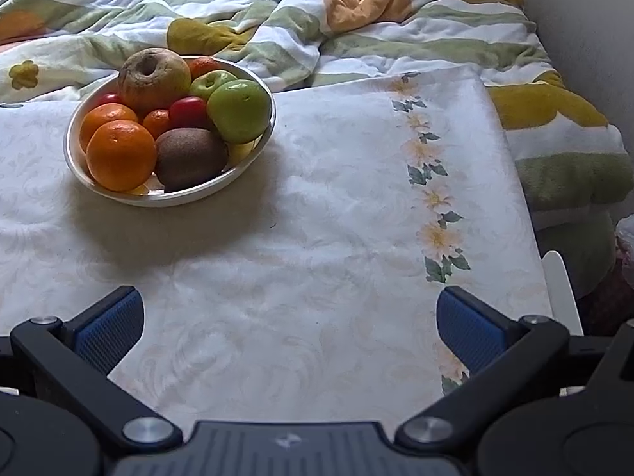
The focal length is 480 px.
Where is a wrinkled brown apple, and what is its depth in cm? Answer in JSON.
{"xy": [153, 78], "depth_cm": 42.4}
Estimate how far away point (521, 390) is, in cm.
6.6
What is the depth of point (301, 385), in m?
0.29
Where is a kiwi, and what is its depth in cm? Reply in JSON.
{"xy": [192, 156], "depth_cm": 38.4}
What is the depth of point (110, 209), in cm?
39.7
